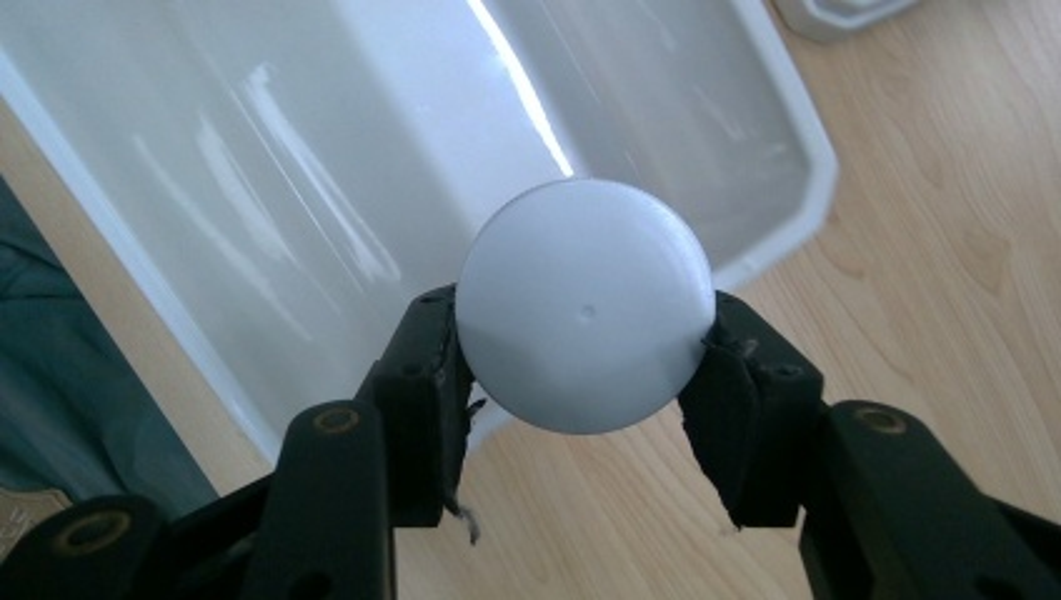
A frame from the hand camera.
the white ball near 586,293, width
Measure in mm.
42 millimetres.
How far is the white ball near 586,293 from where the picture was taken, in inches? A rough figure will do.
3 inches.
